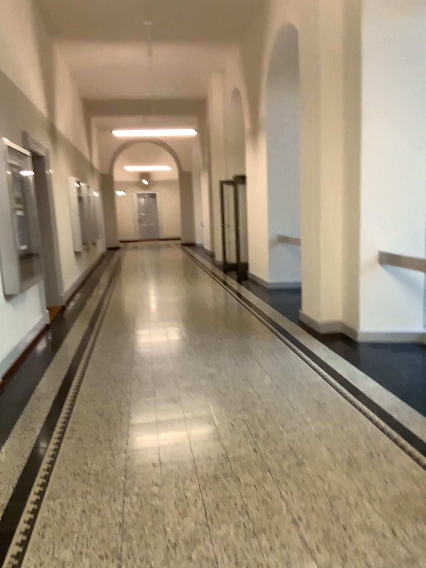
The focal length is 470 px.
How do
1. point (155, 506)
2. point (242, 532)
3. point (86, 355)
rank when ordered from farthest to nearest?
point (86, 355)
point (155, 506)
point (242, 532)

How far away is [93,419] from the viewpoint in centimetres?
342

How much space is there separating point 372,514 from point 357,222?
3.15 metres

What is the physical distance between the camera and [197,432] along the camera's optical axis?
314 cm

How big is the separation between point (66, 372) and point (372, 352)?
9.73 feet

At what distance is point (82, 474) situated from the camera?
2697mm

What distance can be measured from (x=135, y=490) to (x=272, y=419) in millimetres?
1151

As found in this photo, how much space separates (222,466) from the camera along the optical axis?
272 centimetres

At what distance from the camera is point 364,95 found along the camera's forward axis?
15.4 ft

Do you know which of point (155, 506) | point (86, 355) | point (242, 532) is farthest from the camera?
point (86, 355)

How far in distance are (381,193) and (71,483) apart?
382 centimetres

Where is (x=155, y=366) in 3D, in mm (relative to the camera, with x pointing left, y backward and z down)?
(560, -4531, 801)

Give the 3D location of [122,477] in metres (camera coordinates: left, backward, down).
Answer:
(0.51, -2.65, 1.09)

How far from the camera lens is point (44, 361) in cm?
480

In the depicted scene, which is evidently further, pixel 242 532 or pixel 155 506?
pixel 155 506

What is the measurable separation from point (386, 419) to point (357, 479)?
0.78 metres

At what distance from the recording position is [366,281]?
4.87m

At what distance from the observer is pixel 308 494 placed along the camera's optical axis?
242 cm

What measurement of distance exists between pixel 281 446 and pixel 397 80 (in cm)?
362

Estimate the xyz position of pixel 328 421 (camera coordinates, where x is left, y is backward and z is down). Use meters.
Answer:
(-0.78, -3.22, 0.95)

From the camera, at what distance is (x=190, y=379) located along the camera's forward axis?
415 cm
